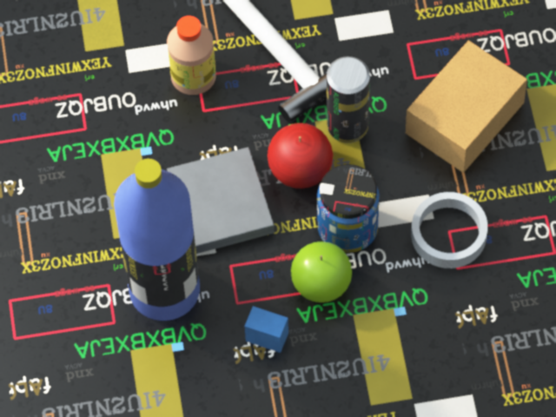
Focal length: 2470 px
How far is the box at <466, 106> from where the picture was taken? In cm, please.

about 310 centimeters

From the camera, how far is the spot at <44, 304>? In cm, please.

about 305 centimeters

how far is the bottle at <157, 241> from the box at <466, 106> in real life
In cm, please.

about 48 centimeters

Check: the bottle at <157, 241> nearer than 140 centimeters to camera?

no

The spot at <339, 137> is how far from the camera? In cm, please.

about 314 centimeters

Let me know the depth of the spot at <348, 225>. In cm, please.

about 300 centimeters

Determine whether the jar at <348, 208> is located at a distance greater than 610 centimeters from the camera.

no

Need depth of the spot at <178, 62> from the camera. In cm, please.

about 312 centimeters

